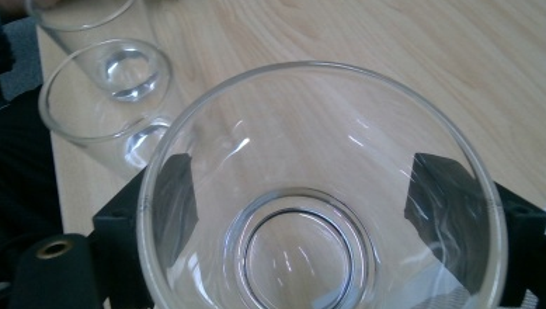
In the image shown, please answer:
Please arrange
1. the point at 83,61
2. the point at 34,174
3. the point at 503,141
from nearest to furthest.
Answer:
the point at 83,61, the point at 503,141, the point at 34,174

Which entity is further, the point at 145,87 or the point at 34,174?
the point at 34,174

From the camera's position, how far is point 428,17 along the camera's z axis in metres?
0.32

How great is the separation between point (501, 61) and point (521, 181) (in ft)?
0.42

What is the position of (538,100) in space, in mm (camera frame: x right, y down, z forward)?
(238, -49, 270)

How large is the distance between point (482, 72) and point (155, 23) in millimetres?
327

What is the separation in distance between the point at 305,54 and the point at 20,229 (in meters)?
0.31

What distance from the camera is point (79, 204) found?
22.8 centimetres

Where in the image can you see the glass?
[308,260]

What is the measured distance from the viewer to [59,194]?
0.23 metres

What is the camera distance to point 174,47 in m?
0.30

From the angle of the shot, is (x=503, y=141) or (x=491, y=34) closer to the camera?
(x=503, y=141)

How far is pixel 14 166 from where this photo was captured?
29.9cm

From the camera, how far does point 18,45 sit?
1083mm

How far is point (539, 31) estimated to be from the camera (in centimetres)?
30.8

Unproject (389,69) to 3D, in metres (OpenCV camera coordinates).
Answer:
(0.110, -0.080, 0.286)

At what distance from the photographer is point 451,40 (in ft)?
0.99

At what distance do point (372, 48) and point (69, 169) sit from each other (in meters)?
0.29
